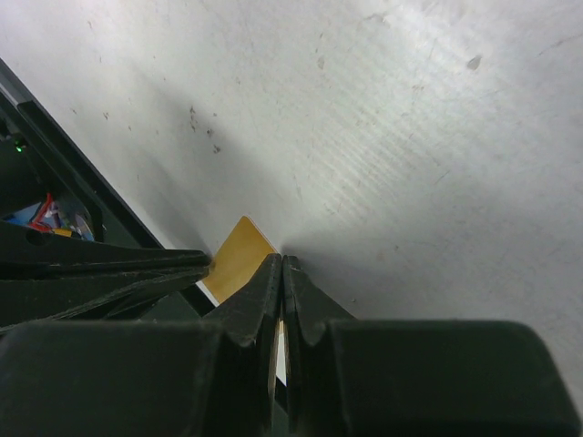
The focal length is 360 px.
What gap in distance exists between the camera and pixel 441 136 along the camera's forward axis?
0.085m

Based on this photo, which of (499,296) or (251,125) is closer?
(499,296)

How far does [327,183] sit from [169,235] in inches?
5.58

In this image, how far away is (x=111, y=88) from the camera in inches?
7.39

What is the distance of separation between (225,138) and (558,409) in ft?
0.430

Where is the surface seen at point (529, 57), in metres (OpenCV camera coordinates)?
(0.046, -0.030, 0.067)

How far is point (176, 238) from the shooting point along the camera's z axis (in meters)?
0.221

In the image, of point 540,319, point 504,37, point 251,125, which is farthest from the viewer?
point 251,125

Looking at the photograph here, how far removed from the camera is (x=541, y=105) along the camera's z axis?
6.9 cm

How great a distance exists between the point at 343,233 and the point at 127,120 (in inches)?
5.48

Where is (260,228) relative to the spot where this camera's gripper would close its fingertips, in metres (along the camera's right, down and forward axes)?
(-0.009, -0.014, 0.004)

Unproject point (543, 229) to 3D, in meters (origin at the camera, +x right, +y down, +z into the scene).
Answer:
(0.057, 0.003, 0.079)

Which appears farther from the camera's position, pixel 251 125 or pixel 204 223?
pixel 204 223

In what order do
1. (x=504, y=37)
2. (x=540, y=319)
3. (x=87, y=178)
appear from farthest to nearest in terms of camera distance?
(x=87, y=178) → (x=540, y=319) → (x=504, y=37)

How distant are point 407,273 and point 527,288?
0.032 meters

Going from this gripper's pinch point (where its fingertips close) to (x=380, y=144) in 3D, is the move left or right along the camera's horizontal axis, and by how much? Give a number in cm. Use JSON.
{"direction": "right", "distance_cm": 2.8}

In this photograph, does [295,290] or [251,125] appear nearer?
[295,290]

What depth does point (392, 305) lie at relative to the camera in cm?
12.2

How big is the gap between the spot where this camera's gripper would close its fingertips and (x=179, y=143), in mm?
74

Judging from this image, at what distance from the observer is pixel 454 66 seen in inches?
3.01

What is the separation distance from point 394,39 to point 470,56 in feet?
0.057

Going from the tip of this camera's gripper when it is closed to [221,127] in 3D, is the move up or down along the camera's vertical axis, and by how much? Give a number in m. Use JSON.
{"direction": "up", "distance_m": 0.054}

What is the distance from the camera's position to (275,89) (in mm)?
113

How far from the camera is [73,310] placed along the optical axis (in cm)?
14.4

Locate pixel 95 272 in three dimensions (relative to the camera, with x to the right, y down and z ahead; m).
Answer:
(-0.086, 0.025, 0.158)

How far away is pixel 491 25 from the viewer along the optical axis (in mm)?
69
